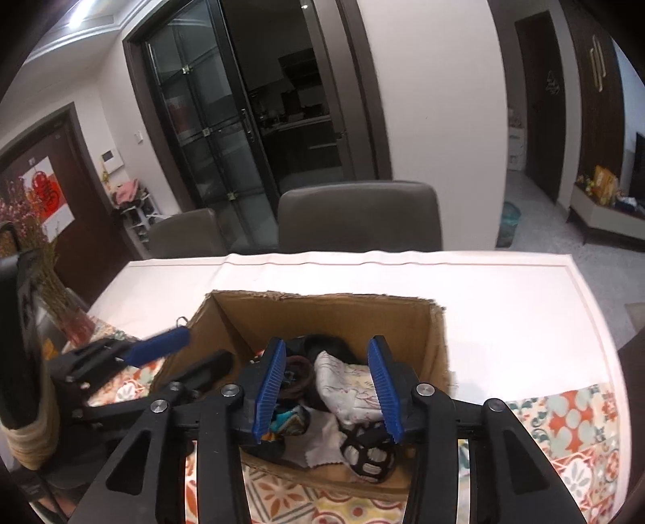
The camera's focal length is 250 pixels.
the surface at <181, 196> vs the surface at <476, 306> nearer	surface at <476, 306>
the surface at <236, 156> distance from lens (centimetres)	140
straight-line distance the surface at <447, 326> to the surface at <161, 370> (centimetres)	36
camera-to-surface at <352, 329> distance (centimetres)	23
the surface at <161, 370> depth value (centimetres)	18
camera range to the surface at <447, 326> (centimetres)	33
spatial distance the surface at <236, 156> to the surface at <352, 329> (centimetres)	155
